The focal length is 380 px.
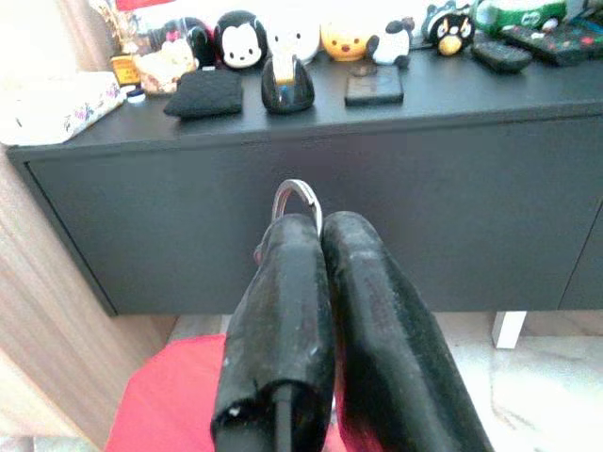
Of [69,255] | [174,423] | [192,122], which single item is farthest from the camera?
[69,255]

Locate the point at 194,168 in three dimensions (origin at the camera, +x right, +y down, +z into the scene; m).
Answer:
(-0.137, -0.069, 0.494)

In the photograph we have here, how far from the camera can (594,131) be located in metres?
0.405

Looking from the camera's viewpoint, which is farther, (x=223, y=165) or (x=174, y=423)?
(x=223, y=165)

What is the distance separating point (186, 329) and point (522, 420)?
72.0 centimetres

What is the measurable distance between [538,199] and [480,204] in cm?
6.6

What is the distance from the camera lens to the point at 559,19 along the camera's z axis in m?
0.622

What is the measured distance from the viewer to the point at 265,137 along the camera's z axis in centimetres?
46.4

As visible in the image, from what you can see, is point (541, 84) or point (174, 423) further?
point (541, 84)

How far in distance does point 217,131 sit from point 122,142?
12.7 cm

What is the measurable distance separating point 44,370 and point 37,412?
9.8 centimetres

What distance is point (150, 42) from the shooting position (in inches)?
24.93

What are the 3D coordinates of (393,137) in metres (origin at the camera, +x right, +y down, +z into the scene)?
(0.108, -0.098, 0.441)

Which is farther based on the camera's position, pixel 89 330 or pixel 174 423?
pixel 89 330

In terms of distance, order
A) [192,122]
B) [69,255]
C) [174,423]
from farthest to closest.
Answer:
[69,255] → [192,122] → [174,423]

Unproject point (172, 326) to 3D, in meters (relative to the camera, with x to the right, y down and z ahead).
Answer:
(-0.296, 0.244, 0.884)

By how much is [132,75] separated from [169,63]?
8.8 cm

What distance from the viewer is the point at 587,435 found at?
66.9cm

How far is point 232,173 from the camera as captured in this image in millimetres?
490

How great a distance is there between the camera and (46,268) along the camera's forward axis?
0.560m

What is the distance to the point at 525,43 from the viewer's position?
0.564 metres

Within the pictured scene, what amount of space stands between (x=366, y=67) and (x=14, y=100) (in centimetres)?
50.7

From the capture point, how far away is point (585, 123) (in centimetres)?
40.3
